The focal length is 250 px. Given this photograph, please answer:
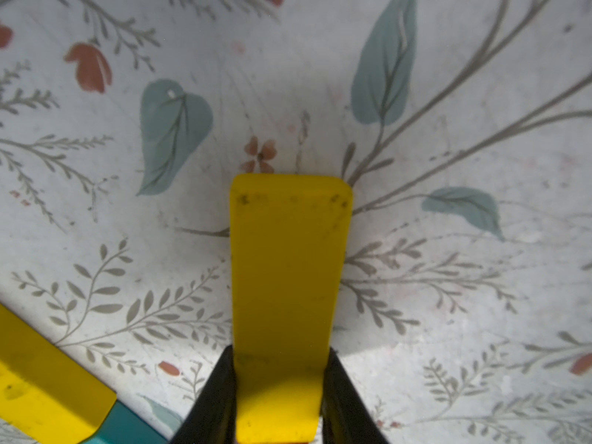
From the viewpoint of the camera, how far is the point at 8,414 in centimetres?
9.4

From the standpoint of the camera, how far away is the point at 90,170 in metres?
0.071

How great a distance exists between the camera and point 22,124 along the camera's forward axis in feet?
0.219

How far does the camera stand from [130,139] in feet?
0.223

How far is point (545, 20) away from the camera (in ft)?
0.190

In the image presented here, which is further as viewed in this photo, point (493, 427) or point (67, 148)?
point (493, 427)

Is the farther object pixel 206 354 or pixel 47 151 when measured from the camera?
pixel 206 354

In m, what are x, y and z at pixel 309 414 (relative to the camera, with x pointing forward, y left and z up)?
(0.090, -0.004, -0.064)

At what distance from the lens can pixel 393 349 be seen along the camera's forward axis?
9.5 cm

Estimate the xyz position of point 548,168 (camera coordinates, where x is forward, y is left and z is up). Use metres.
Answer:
(0.070, -0.067, 0.013)

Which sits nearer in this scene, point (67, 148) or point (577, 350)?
point (67, 148)

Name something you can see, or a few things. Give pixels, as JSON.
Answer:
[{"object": "long yellow block", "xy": [288, 265]}]

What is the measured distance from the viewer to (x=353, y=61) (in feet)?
0.200

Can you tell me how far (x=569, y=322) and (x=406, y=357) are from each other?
0.053m

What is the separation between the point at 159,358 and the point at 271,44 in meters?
0.113

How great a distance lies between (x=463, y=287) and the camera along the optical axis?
0.277 feet

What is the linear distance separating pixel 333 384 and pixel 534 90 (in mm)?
89
